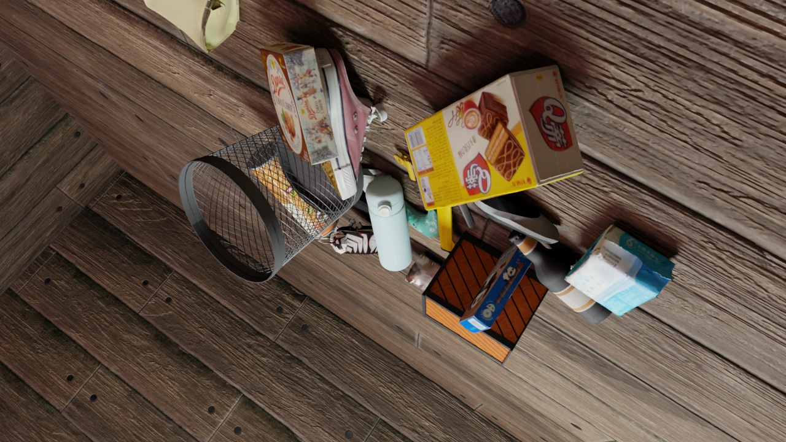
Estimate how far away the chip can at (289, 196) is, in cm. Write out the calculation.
Opposite edges: (258, 148), (319, 231)
True size parallel to the image plane ≈ 21.1 cm
Apparent size = √((319 - 258)² + (231 - 148)²) = 103 px
Focal length ≈ 560 px
Depth = focal length · true size / apparent size = 560 · 21.1 / 103 = 114.7 cm
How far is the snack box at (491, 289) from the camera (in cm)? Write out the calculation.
Opposite edges: (521, 252), (470, 331)
True size parallel to the image plane ≈ 14.9 cm
Apparent size = √((521 - 470)² + (331 - 252)²) = 94 px
Depth = focal length · true size / apparent size = 560 · 14.9 / 94 = 88.8 cm
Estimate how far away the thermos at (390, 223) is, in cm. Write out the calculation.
Opposite edges: (379, 175), (398, 271)
True size parallel to the image plane ≈ 17.9 cm
Apparent size = √((398 - 379)² + (271 - 175)²) = 98 px
Depth = focal length · true size / apparent size = 560 · 17.9 / 98 = 102.3 cm
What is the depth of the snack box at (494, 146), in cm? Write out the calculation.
Opposite edges: (411, 161), (571, 118)
True size parallel to the image plane ≈ 18.4 cm
Apparent size = √((571 - 411)² + (161 - 118)²) = 166 px
Depth = focal length · true size / apparent size = 560 · 18.4 / 166 = 62.1 cm
